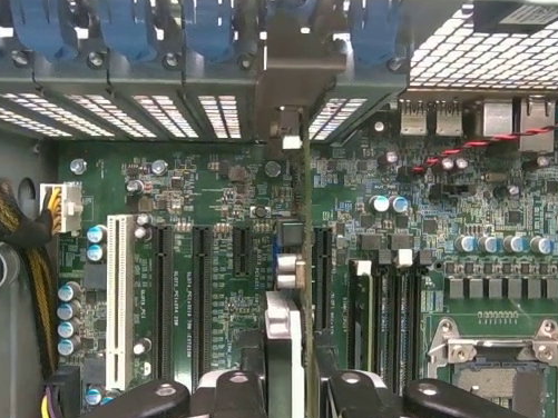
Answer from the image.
Of pixel column 7, row 77 and pixel column 335, row 287, the one sitting further away is pixel column 335, row 287.
Pixel column 173, row 337 lies at roughly 22.1 cm from the camera.
Compared with pixel column 291, row 122, pixel column 501, row 282 is farther from the lens by 7.1 cm.
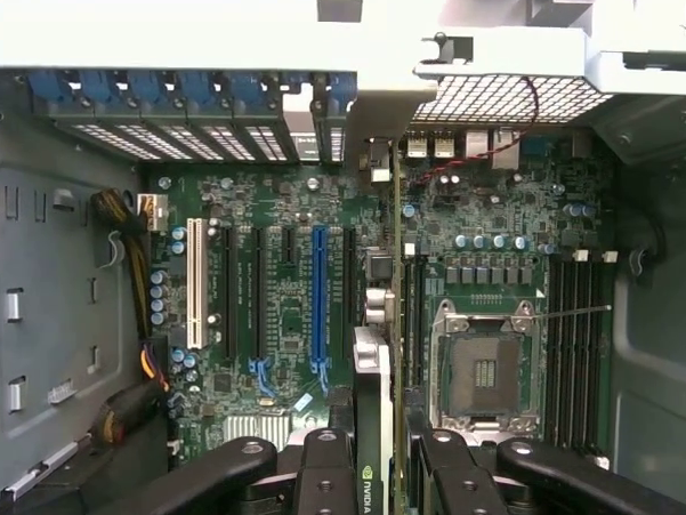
Of pixel column 251, row 212 and pixel column 67, row 387, the one sitting further away is pixel column 251, row 212.
Pixel column 467, row 356 lies at roughly 30.7 cm from the camera.
Compared with pixel column 382, row 380, pixel column 640, row 367 is farther from the lens by 15.3 cm.
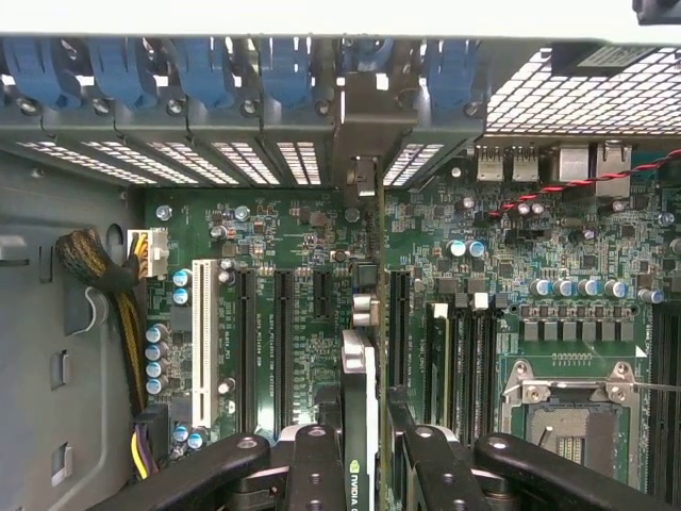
Of pixel column 427, row 191 and pixel column 128, row 116, the one sitting further away is pixel column 427, row 191.
Pixel column 205, row 356 lies at roughly 21.1 cm from the camera.
Compared with pixel column 50, row 21, pixel column 123, row 408 is farther from the lens by 14.0 cm.
